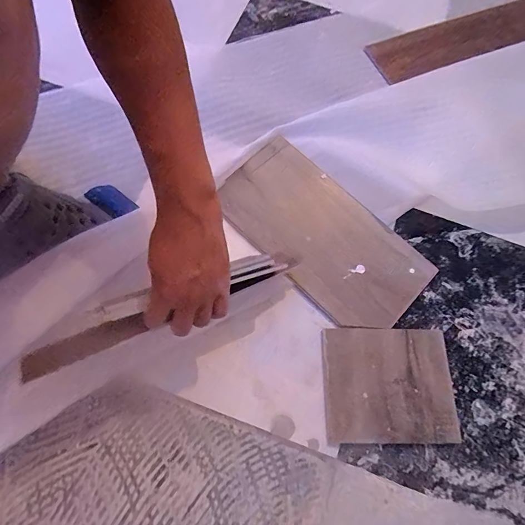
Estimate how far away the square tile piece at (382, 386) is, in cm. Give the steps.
Edges: (323, 387), (452, 388)
Actual size ≈ 17.7 cm
Apparent size = √((452 − 323)² + (388 − 387)²) = 129 px
Focal length ≈ 350 px
Distance from the camera = focal length × actual size / apparent size = 350 × 17.7 / 129 = 48.0 cm
